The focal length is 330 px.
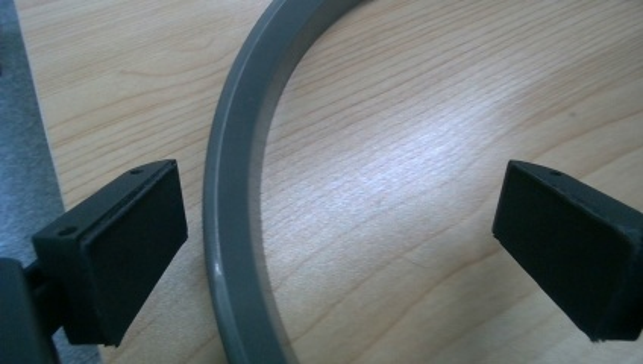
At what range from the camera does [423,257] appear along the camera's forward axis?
10.9 centimetres

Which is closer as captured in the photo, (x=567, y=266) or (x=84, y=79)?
(x=567, y=266)

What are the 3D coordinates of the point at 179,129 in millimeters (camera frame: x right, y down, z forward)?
(-54, -20, 125)

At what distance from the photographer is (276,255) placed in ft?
0.357

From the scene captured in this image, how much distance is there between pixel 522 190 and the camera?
0.270 ft

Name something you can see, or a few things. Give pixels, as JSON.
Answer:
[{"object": "curved band", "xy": [235, 197]}]

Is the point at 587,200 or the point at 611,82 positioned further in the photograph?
the point at 611,82

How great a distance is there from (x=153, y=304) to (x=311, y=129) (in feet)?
0.261

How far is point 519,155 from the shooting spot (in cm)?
12.2

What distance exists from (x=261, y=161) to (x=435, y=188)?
6.3 cm

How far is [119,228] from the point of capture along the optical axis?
64mm

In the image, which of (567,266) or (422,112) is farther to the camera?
(422,112)

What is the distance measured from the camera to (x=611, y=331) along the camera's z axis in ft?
0.204

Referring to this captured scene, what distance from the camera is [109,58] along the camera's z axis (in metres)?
0.137

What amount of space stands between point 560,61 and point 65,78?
0.205m

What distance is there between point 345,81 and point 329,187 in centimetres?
4.6

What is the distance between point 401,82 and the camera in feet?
0.438

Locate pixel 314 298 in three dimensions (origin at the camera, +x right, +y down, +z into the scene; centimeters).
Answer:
(-0.2, 3.7, 10.4)
